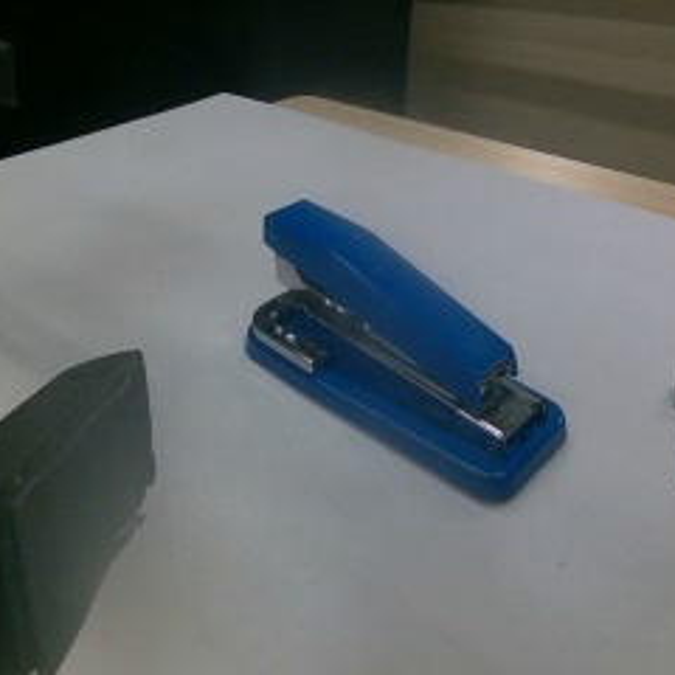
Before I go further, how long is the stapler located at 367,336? I'd say 5.1 inches.
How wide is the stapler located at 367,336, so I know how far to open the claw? Maybe 2.3 inches.
